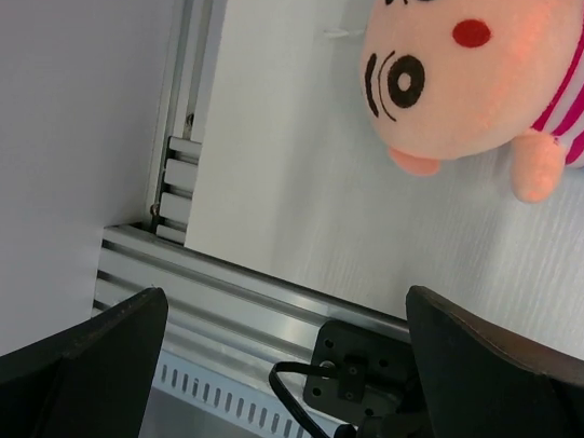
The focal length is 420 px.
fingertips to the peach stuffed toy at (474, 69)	128 mm.
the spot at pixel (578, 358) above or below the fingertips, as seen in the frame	Below.
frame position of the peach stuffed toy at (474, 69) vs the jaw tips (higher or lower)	Higher.
